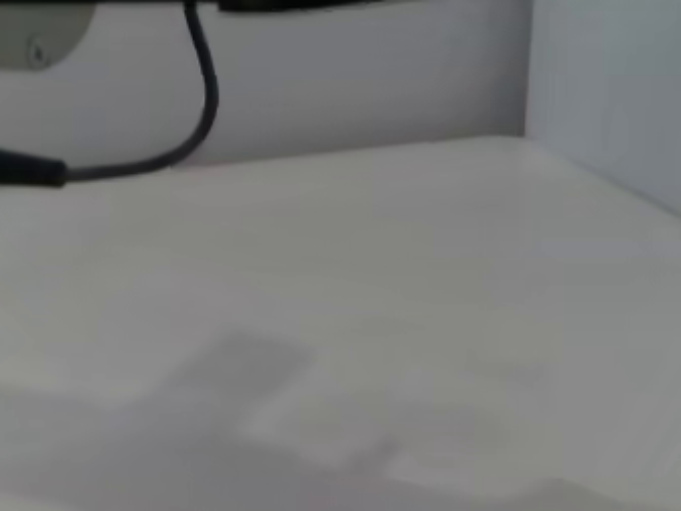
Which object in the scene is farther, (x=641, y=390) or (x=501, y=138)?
(x=501, y=138)

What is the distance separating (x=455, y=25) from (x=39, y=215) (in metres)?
0.273

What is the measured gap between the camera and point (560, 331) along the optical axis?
0.526m

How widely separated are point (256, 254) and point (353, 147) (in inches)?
6.79

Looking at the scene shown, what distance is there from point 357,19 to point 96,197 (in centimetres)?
18.5

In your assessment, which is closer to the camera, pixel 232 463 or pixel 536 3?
pixel 232 463

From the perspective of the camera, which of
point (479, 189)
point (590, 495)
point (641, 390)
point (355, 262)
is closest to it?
point (590, 495)

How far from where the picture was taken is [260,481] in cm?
41.1

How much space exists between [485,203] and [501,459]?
0.258 m

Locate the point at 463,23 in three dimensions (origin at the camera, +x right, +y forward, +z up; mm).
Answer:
(73, 747, 138)

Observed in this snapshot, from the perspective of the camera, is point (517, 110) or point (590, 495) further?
point (517, 110)

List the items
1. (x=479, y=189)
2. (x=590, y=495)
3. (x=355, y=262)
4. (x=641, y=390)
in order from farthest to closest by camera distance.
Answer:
(x=479, y=189) > (x=355, y=262) > (x=641, y=390) > (x=590, y=495)

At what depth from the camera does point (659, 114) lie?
2.109 ft

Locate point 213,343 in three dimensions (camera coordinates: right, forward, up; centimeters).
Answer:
(-5.3, 51.1, -3.7)

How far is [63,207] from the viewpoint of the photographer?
66.0 cm

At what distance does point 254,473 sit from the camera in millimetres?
417

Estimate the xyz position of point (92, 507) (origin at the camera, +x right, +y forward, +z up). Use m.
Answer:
(-0.081, 0.394, -0.082)

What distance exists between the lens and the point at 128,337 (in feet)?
1.684

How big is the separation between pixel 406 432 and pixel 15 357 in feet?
0.541

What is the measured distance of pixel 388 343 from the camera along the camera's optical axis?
1.684ft

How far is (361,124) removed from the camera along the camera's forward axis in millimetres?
751

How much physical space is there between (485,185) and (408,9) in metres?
0.119

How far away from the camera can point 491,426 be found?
45.0 centimetres
